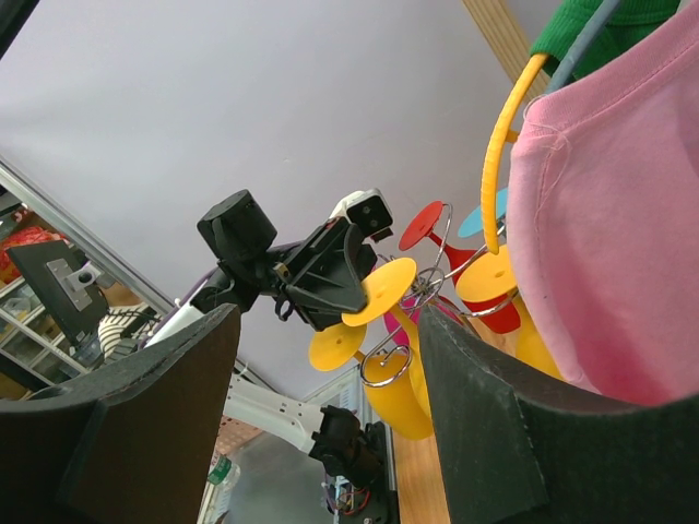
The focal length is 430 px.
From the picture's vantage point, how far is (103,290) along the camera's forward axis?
3.512 ft

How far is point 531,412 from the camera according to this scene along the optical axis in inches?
2.40

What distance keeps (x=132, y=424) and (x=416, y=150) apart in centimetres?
77.4

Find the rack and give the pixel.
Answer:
(437, 274)

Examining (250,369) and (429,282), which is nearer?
(429,282)

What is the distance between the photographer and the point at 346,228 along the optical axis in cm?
43.0

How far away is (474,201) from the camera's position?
834 mm

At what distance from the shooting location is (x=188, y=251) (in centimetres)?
90.2

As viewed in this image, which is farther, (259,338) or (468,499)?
(259,338)

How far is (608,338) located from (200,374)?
9.34 inches

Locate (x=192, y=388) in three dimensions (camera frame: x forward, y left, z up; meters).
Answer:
(0.104, 0.038, -0.032)

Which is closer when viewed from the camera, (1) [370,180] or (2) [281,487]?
(1) [370,180]

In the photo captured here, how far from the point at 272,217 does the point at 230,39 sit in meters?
0.327

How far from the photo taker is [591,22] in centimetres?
18.6

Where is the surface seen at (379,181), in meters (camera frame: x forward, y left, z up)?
(0.823, -0.064, 0.150)

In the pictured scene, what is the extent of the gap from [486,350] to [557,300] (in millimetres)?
150

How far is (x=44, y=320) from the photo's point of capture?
149.56 inches

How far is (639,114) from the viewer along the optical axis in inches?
7.58
